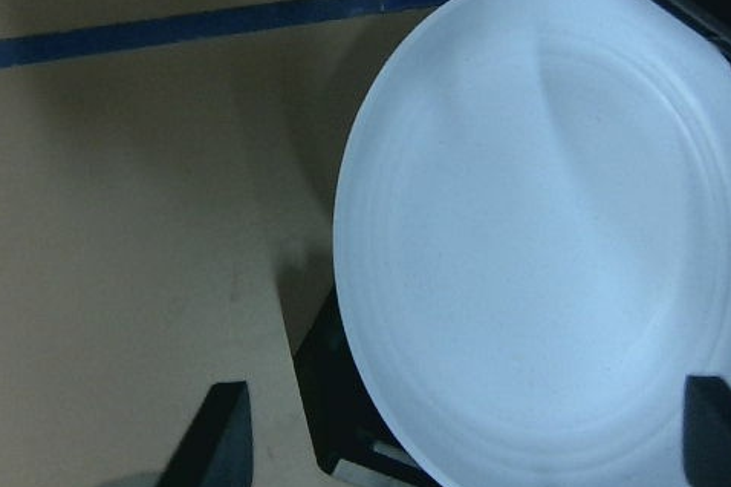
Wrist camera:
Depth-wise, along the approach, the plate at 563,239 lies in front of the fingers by 13.0cm.
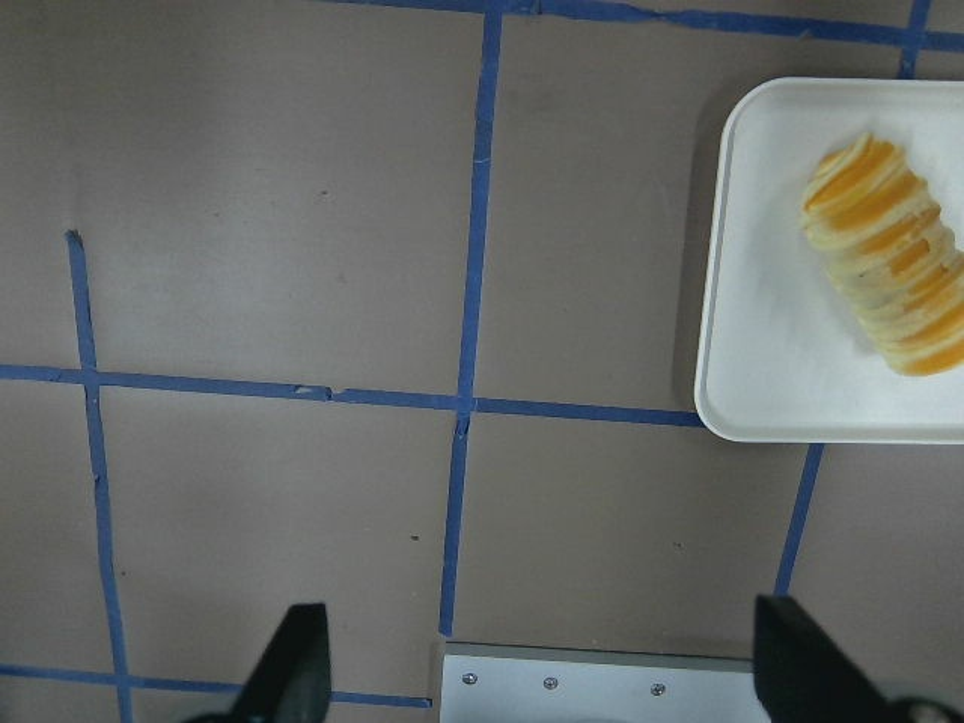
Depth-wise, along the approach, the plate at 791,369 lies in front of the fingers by 29.5cm.
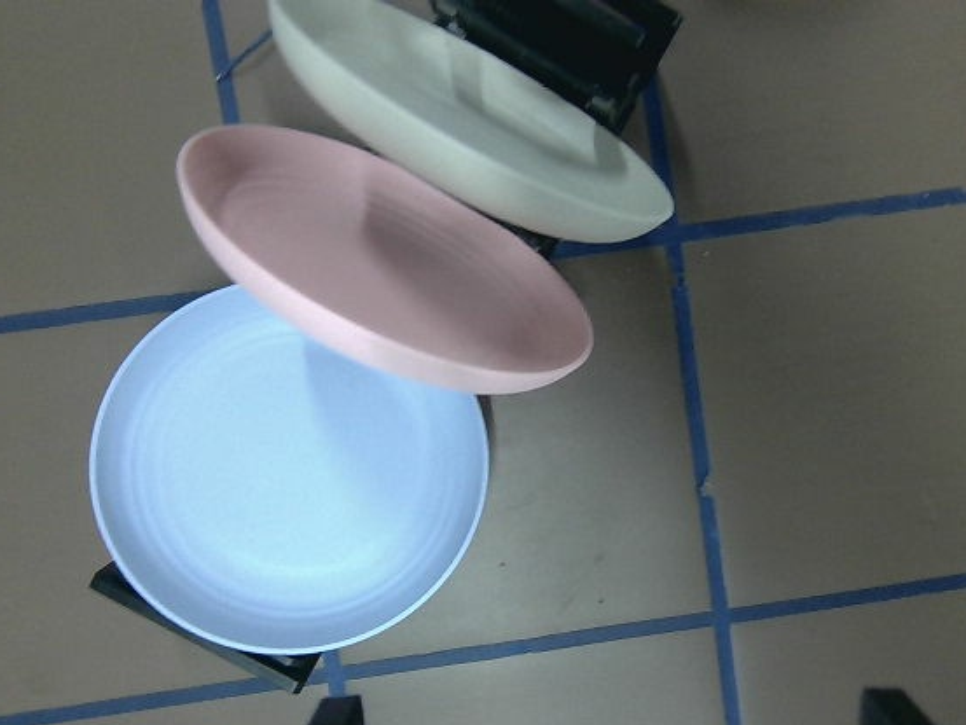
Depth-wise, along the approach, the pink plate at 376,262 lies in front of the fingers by 23.1cm.
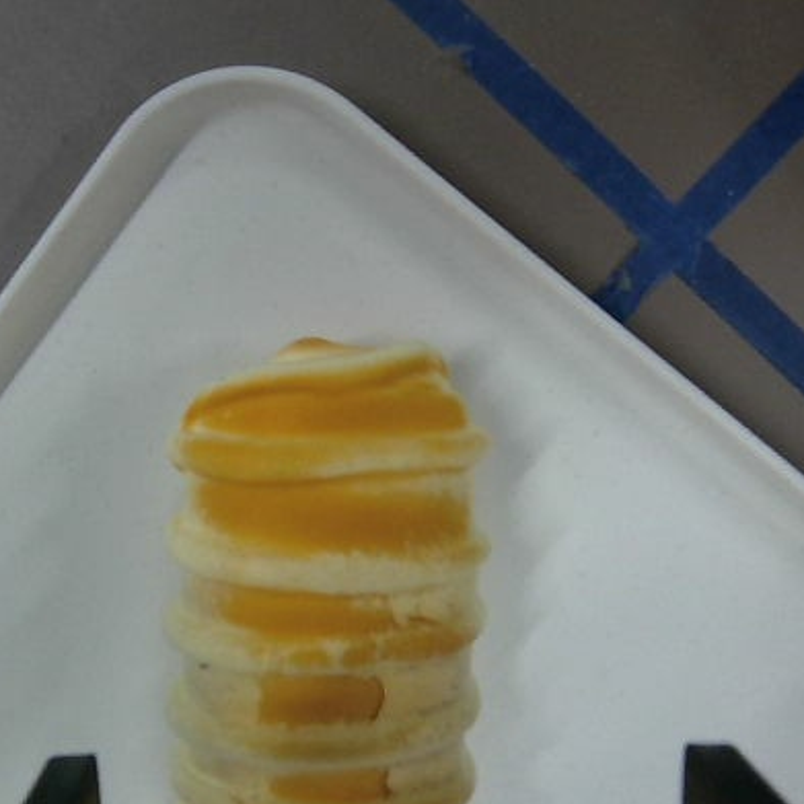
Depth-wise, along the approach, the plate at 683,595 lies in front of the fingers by 6.3cm.
